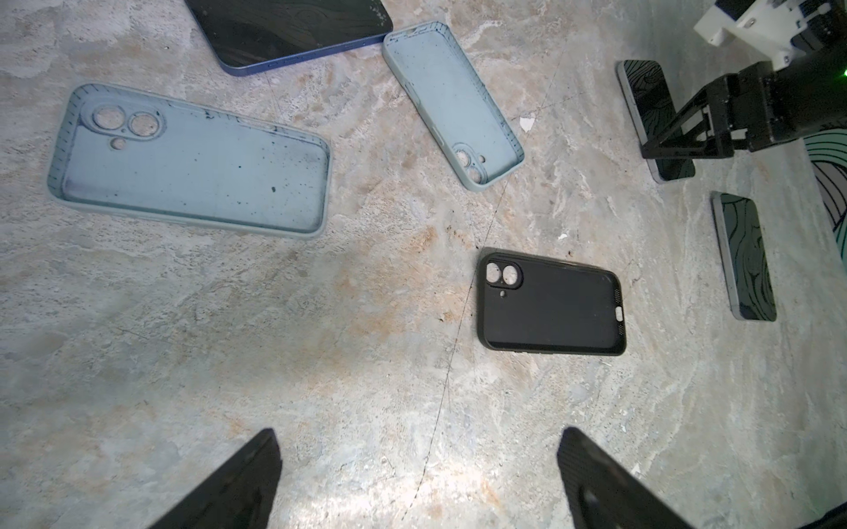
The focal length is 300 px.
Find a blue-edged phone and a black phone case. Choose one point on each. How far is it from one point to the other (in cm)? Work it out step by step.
Blue-edged phone: pixel (294, 27), depth: about 23.2 cm
Black phone case: pixel (550, 307), depth: about 26.3 cm
Gap in the image plane: about 29.8 cm
Depth gap = 26.3 - 23.2 = 3.1 cm
Straight-line distance = sqrt(gap in the image plane^2 + depth gap^2) = sqrt(29.8^2 + 3.1^2) = 30.0 cm
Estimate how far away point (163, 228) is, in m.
0.185
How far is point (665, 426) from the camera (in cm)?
28.0
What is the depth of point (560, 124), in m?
0.314
